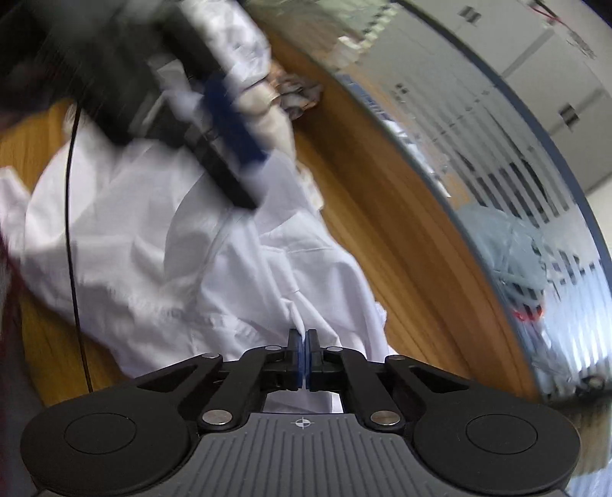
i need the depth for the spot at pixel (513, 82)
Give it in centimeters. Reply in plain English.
Measured from the camera, the spot at pixel (513, 82) is 114.2 centimeters away.
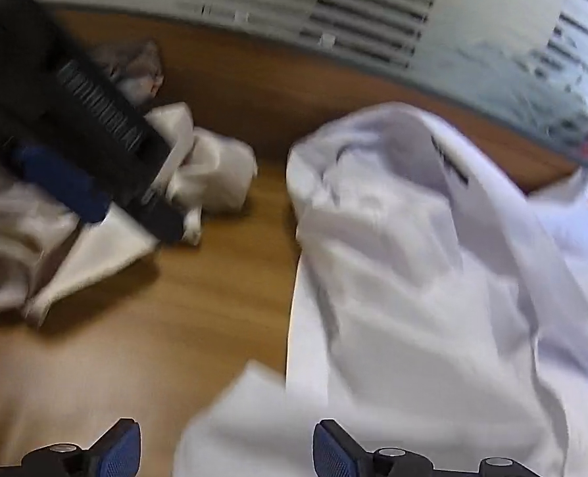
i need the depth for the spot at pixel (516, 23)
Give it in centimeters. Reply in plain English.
Measured from the camera, the spot at pixel (516, 23) is 50.6 centimeters away.
